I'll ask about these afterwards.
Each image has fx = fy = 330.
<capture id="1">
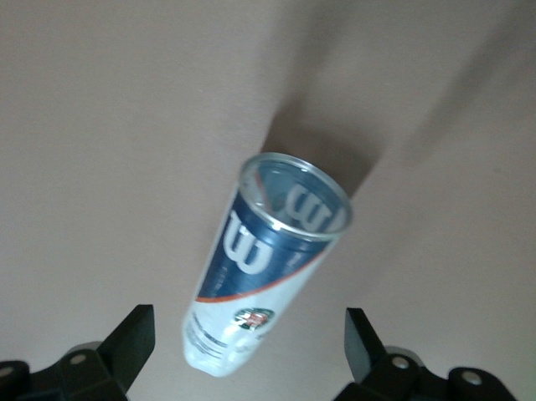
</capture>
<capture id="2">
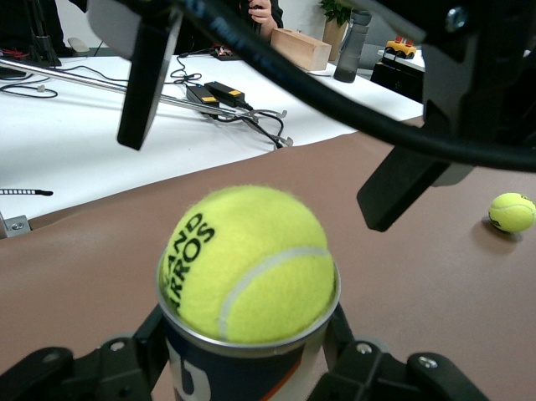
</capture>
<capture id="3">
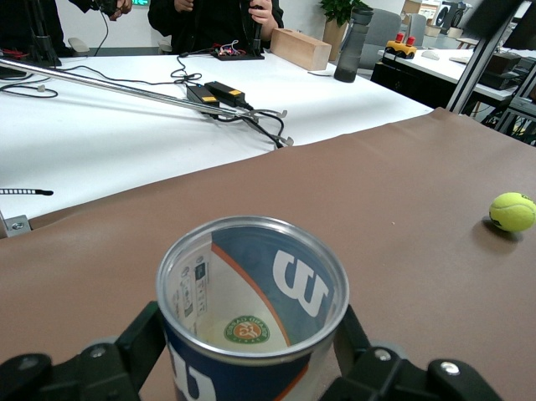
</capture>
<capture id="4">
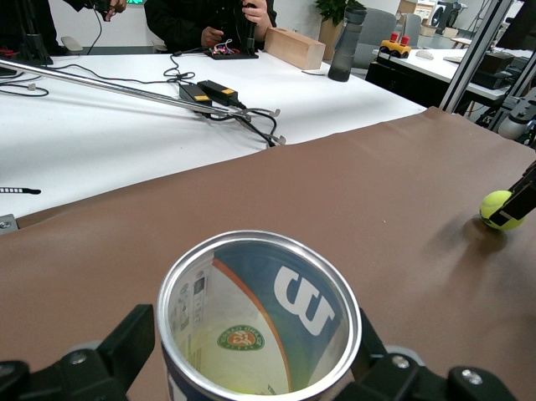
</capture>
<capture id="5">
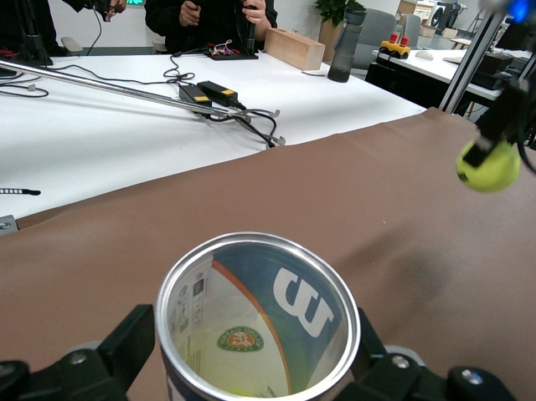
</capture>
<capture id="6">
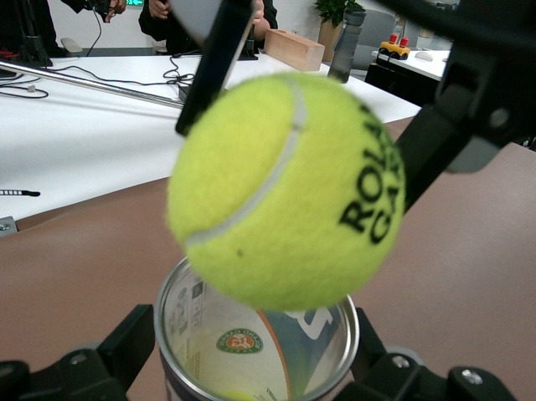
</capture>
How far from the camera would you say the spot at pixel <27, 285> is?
33.0 cm
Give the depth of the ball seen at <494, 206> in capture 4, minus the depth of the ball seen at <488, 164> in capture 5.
18.8 cm
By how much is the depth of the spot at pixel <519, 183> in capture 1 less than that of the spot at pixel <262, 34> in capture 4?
106.7 cm
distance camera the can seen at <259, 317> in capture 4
17.3 cm
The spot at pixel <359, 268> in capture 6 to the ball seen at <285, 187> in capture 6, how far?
3.2 cm
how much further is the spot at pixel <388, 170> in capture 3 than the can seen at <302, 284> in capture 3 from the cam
48.7 cm
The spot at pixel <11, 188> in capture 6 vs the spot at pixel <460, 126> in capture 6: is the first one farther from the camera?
Yes
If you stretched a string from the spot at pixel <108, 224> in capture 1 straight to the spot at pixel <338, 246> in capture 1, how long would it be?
21.7 cm
